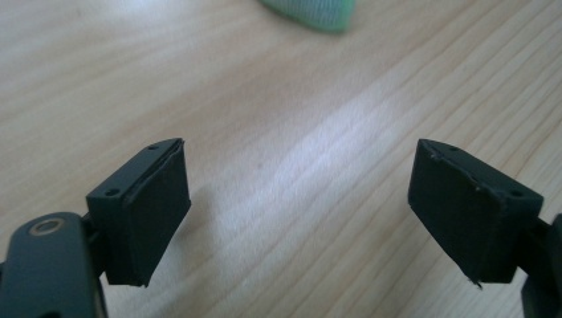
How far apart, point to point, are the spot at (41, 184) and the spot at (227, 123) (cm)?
around 7.7 cm
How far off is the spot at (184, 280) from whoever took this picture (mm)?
around 101 mm
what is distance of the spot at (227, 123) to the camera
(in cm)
around 12.9 cm
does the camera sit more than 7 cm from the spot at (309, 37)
yep
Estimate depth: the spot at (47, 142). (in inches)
around 4.7 in
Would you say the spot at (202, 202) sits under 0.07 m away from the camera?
nope
